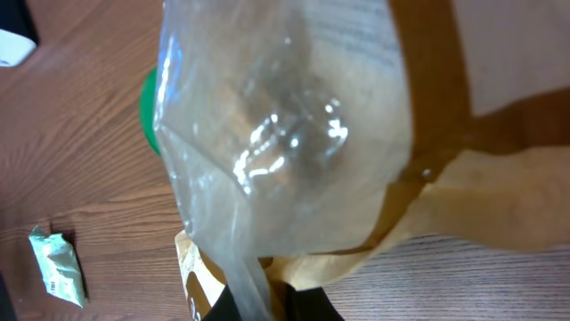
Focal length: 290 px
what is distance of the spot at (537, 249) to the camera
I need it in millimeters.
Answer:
The range from the camera to the spot at (537, 249) is 179 millimeters.
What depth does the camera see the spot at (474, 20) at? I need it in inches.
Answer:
The spot at (474, 20) appears at a camera distance of 6.8 inches.
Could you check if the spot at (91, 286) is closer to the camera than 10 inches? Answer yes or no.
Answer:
No
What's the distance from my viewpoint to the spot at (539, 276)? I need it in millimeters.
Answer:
Looking through the camera, the spot at (539, 276) is about 182 millimeters away.
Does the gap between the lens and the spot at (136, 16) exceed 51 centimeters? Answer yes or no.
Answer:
No
